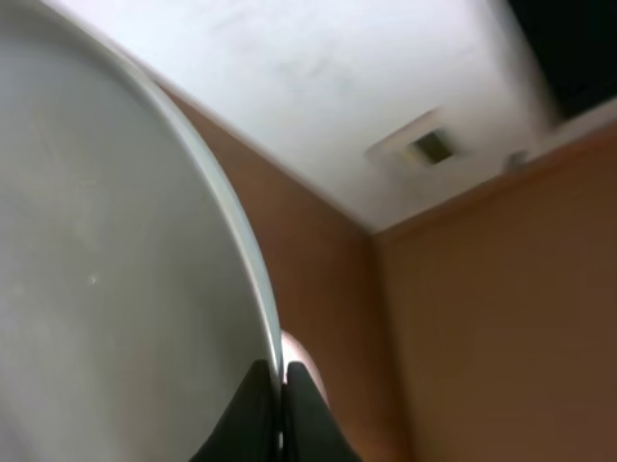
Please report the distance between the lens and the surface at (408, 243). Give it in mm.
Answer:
approximately 881 millimeters
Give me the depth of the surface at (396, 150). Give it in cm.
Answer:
approximately 74.0 centimeters
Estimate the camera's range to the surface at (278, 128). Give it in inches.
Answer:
approximately 27.1 inches
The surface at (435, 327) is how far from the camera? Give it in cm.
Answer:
approximately 76.9 centimeters
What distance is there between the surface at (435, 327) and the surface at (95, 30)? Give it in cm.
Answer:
approximately 71.2 centimeters
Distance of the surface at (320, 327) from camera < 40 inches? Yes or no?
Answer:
yes
